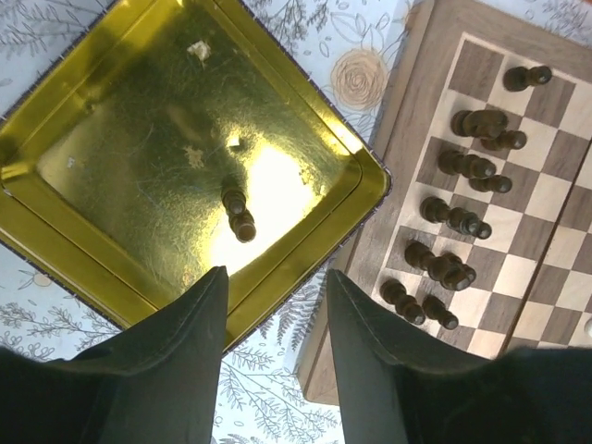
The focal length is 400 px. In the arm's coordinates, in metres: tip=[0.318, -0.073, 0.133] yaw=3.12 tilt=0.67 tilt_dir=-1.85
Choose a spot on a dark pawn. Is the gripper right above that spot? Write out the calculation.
Dark pawn: at (521, 78)
Where the gripper would land: (250, 221)
Error right in the picture ≈ 0.168 m
Error up in the picture ≈ 0.086 m
Picture right, in the arm's axes = (cos(yaw), sin(yaw)) = (cos(3.12), sin(3.12)) = (-1.000, 0.022)
Picture up, in the arm's axes = (-sin(yaw), cos(yaw)) = (-0.022, -1.000)
Move = error right × picture right + error up × picture up = 0.168 × (-1.000, 0.022) + 0.086 × (-0.022, -1.000) = (-0.170, -0.082) m
Goal = tip + move = (0.318, -0.073) + (-0.170, -0.082) = (0.148, -0.155) m
Distance to move = √((-0.170)² + (-0.082)²) = 0.189 m
Lined up (within 0.02 m)? 0.189 ≥ 0.02, so no
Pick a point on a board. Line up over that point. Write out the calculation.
Board: at (480, 42)
Where the gripper would land: (250, 221)
Error right in the picture ≈ 0.146 m
Error up in the picture ≈ 0.107 m
Picture right, in the arm's axes = (cos(yaw), sin(yaw)) = (cos(3.12), sin(3.12)) = (-1.000, 0.022)
Picture up, in the arm's axes = (-sin(yaw), cos(yaw)) = (-0.022, -1.000)
Move = error right × picture right + error up × picture up = 0.146 × (-1.000, 0.022) + 0.107 × (-0.022, -1.000) = (-0.148, -0.104) m
Goal = tip + move = (0.318, -0.073) + (-0.148, -0.104) = (0.170, -0.177) m
Distance to move = √((-0.148)² + (-0.104)²) = 0.181 m
Lined up before moving (within 0.02 m)? 0.181 ≥ 0.02, so no
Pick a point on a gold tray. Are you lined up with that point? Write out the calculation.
Gold tray: at (175, 106)
Where the gripper would land: (250, 221)
Error right in the picture ≈ -0.042 m
Error up in the picture ≈ 0.067 m
Picture right, in the arm's axes = (cos(yaw), sin(yaw)) = (cos(3.12), sin(3.12)) = (-1.000, 0.022)
Picture up, in the arm's axes = (-sin(yaw), cos(yaw)) = (-0.022, -1.000)
Move = error right × picture right + error up × picture up = -0.042 × (-1.000, 0.022) + 0.067 × (-0.022, -1.000) = (0.041, -0.068) m
Goal = tip + move = (0.318, -0.073) + (0.041, -0.068) = (0.359, -0.141) m
Distance to move = √(0.041² + (-0.068)²) = 0.079 m
Lined up (within 0.02 m)? 0.079 ≥ 0.02, so no
